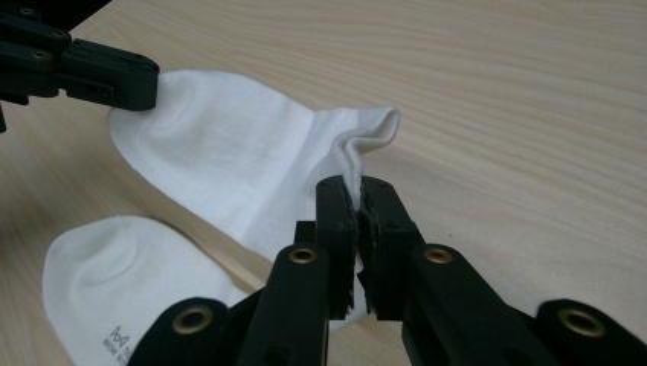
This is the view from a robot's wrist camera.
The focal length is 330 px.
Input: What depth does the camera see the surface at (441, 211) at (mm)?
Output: 170mm
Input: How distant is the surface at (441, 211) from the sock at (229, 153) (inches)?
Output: 4.6in
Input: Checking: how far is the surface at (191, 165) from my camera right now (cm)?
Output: 18.1cm
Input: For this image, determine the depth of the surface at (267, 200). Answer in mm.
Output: 174mm
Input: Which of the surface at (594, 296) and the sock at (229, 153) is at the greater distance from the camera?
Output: the sock at (229, 153)
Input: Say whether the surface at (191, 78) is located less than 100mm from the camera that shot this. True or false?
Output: false
